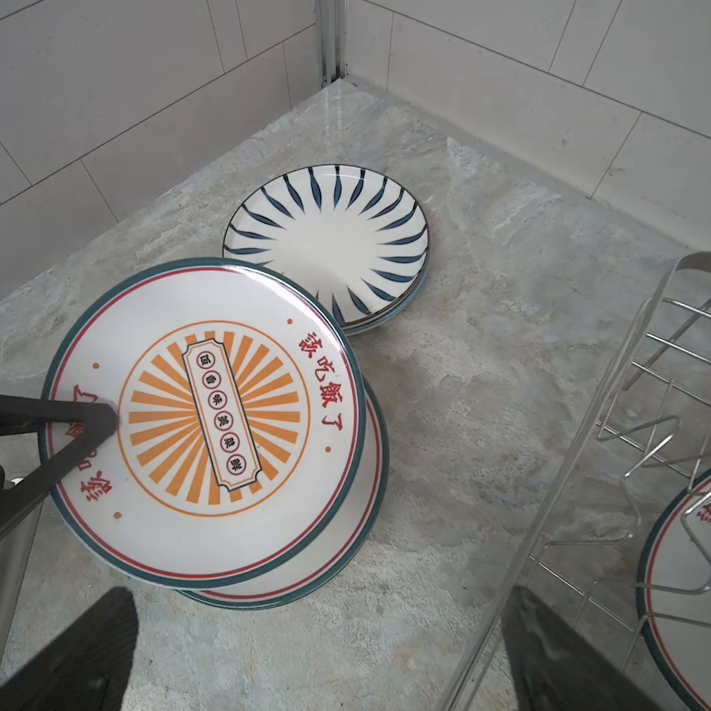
| TCP aim correction toward the striped plate seen at <331, 223> (cm) | right by 2.8 / up by 3.9 |
| the dish rack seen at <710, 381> lateral offset from jaws (cm) | right by 33.1 |
| end effector to the dish rack axial (cm) | 22.5 |
